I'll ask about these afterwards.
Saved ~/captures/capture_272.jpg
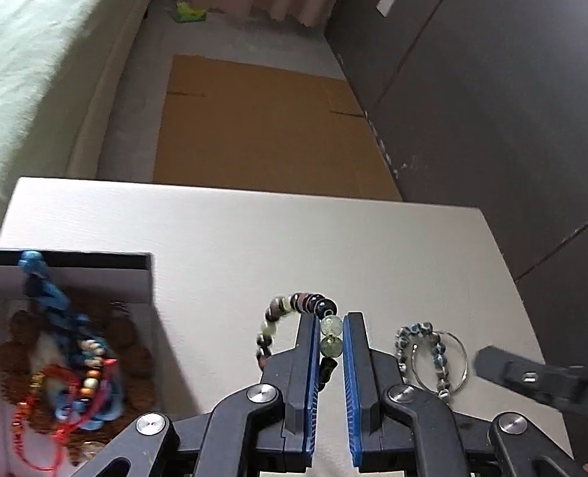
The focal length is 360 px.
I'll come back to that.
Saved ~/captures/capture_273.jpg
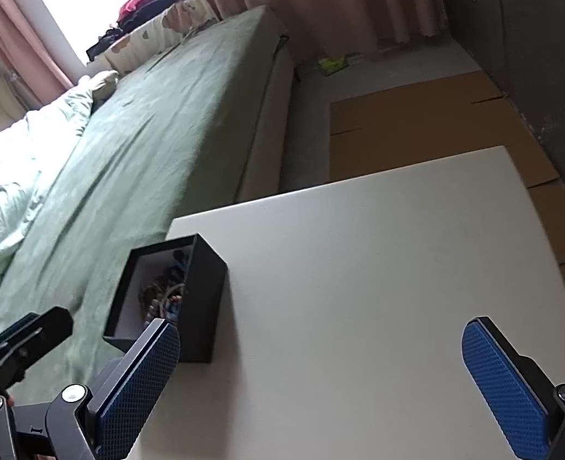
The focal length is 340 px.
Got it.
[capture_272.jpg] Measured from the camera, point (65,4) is 0.368 m away.
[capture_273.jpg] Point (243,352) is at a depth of 0.292 m.
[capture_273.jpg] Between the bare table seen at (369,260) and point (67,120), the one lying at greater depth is point (67,120).
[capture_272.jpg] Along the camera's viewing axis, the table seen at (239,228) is 0.254 m out.
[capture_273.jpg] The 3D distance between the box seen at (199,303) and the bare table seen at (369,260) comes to 0.162 m.
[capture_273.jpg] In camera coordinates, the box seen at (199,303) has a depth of 0.306 m.
